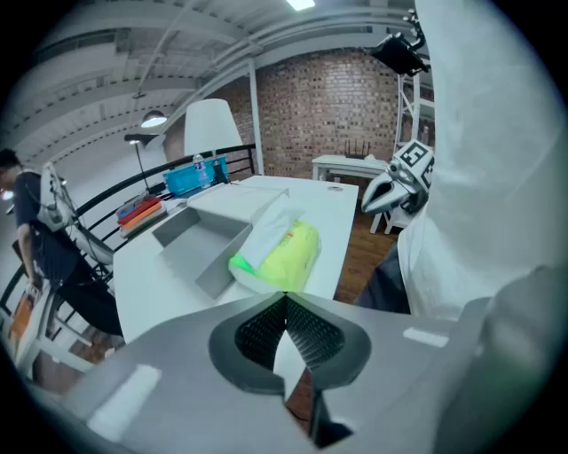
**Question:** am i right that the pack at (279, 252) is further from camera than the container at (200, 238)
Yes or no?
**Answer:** no

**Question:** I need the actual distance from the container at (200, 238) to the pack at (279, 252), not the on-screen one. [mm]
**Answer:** 247 millimetres

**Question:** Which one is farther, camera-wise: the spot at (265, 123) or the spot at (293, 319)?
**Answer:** the spot at (265, 123)

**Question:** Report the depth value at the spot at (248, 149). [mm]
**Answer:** 2186 millimetres

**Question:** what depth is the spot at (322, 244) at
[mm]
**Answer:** 267 millimetres

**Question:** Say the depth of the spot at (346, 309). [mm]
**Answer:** 68 millimetres

